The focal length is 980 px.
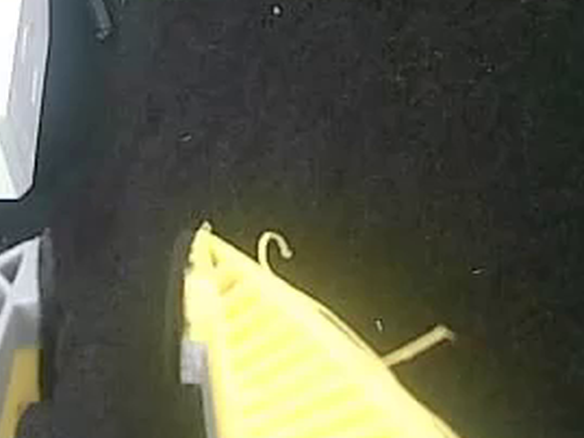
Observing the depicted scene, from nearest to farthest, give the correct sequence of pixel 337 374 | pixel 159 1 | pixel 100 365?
1. pixel 337 374
2. pixel 100 365
3. pixel 159 1

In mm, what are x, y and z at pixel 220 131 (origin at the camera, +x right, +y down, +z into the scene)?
(-13, -16, 179)

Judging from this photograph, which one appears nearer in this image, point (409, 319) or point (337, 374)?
point (337, 374)

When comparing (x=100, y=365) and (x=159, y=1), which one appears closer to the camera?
(x=100, y=365)

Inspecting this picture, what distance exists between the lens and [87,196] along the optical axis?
0.565 feet

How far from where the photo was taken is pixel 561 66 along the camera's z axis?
0.631 feet

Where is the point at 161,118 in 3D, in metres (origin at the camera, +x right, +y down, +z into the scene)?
(-0.024, -0.018, 0.179)

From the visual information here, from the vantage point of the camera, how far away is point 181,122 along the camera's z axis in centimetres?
17.9

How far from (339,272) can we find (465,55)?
0.050 metres

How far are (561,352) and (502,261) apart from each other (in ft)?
0.056

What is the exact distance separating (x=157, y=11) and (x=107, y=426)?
0.077 metres

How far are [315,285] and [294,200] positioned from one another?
16mm

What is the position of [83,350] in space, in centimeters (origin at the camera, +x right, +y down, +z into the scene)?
(-3.4, 2.2, 16.4)

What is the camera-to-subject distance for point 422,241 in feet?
0.583

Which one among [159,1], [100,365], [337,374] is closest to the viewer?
[337,374]

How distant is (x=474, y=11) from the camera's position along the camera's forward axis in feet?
0.636

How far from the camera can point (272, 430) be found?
105 mm

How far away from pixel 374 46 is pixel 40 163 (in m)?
0.067

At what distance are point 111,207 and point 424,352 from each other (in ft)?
0.190

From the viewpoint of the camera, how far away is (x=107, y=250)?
0.556 feet

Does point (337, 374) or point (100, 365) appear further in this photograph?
point (100, 365)

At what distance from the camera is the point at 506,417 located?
0.170 meters

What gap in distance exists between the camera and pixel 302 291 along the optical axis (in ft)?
0.563
